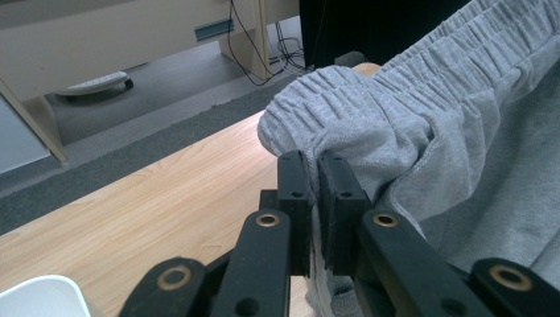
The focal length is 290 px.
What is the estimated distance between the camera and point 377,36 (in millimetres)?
1393

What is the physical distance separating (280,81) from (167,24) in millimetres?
708

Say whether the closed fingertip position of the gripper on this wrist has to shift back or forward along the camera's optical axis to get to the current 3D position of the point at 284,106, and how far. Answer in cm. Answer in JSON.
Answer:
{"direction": "forward", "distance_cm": 3.1}

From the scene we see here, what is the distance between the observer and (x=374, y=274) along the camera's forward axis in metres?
0.068

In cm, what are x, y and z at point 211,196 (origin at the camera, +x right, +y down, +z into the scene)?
(-9.1, 5.0, 38.0)

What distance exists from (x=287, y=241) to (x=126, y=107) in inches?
71.71

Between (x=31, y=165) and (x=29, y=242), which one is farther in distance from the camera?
(x=31, y=165)

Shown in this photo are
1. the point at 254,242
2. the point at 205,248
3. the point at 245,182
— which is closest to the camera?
the point at 254,242

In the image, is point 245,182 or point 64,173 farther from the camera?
point 64,173

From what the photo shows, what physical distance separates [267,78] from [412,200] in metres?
1.718

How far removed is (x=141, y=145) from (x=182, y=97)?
43.4 centimetres

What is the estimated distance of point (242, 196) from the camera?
0.377 m

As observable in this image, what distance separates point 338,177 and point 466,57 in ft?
0.554

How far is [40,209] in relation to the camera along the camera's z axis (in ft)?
3.734

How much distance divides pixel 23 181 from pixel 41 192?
130 millimetres

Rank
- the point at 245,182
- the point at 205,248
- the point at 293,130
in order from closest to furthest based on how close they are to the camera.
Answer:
the point at 293,130
the point at 205,248
the point at 245,182

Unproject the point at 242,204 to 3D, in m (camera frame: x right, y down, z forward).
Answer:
(-0.049, 0.059, 0.368)

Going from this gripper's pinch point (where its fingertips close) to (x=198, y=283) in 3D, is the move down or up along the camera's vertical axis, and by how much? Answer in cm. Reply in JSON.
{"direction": "down", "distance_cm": 1.6}

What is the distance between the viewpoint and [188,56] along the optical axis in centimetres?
206.5

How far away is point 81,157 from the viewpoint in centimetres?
134.6

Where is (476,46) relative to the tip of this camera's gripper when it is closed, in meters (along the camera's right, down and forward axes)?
(0.125, -0.084, 0.082)

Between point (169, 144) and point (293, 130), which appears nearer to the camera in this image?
point (293, 130)

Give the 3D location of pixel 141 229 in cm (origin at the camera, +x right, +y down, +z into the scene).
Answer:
(-16.9, 8.6, 34.8)

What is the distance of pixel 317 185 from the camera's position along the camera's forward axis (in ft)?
0.337

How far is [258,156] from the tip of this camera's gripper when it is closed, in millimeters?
319

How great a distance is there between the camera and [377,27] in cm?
136.5

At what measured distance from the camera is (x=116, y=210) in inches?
14.55
